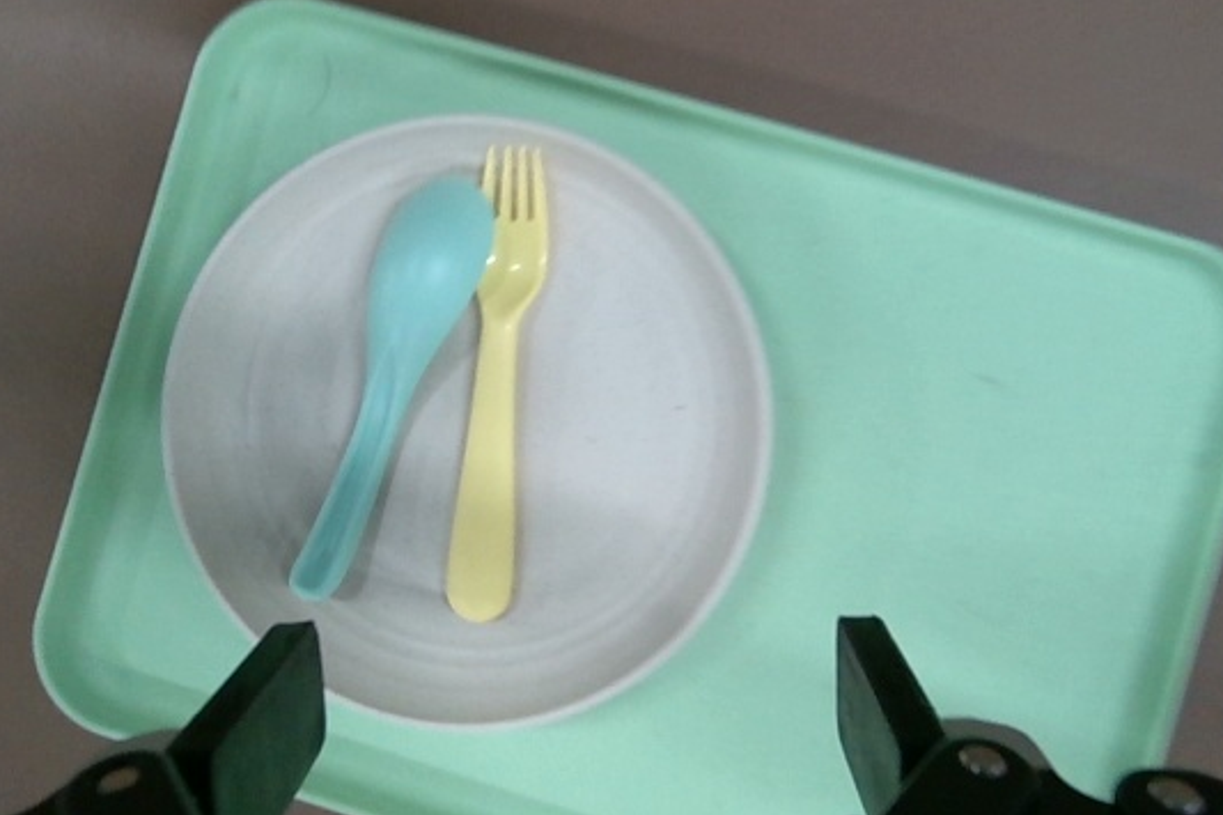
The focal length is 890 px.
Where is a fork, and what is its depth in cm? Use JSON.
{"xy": [512, 182], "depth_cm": 29.5}
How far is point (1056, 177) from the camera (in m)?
0.302
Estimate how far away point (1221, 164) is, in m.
0.300
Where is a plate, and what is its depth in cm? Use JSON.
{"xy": [645, 384], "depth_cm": 30.0}
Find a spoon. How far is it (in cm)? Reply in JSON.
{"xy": [427, 274], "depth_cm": 28.1}
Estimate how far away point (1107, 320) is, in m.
0.298
